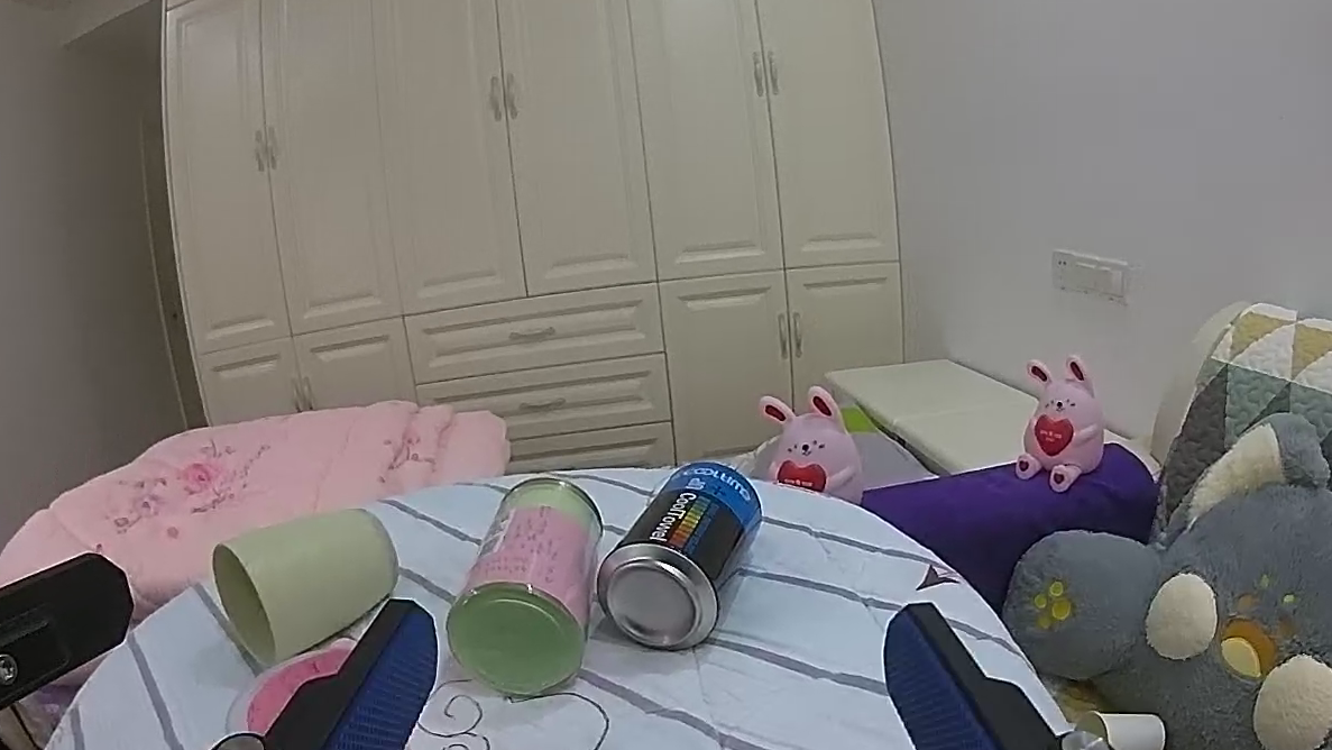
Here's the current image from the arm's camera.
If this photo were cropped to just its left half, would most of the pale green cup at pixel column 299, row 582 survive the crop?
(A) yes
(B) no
A
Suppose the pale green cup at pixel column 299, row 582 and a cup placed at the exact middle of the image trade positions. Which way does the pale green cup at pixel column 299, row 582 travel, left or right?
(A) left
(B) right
B
